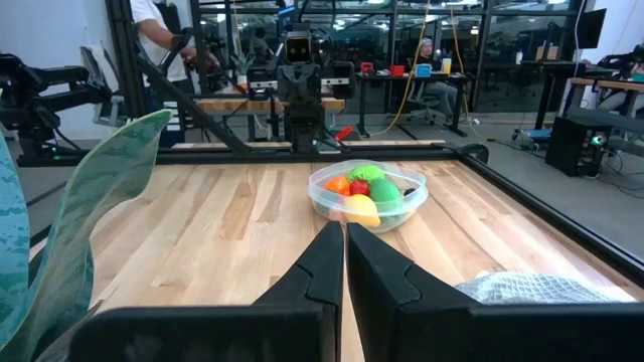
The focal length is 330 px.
### is the camera less than 80 inches away from point (626, 180)
no

### is the camera less than 2 inches away from point (122, 153)
no

### is the camera less than 24 inches away from point (155, 300)
yes

### is the camera less than 300 inches away from point (511, 49)
yes

### is the camera less than 50 inches away from point (323, 159)
yes

### is the camera less than 50 inches away from point (104, 113)
no

### Guess how far point (306, 259) is from the lens. In inches, please. Answer in a sentence.
I'd estimate 3.0 inches.

### Tell me how far it is between point (626, 180) and point (511, 49). In inches, please. Tell me briefly.
Somewhere around 89.5 inches.

